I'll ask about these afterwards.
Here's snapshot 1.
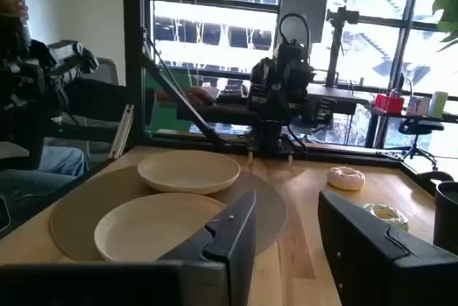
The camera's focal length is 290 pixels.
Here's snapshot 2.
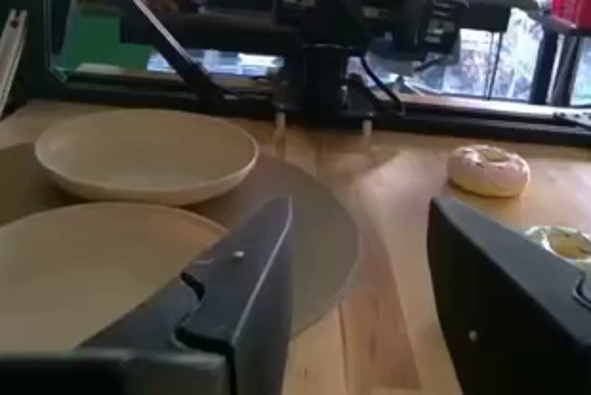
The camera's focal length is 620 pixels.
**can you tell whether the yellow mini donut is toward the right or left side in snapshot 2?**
right

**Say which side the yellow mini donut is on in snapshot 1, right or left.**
right

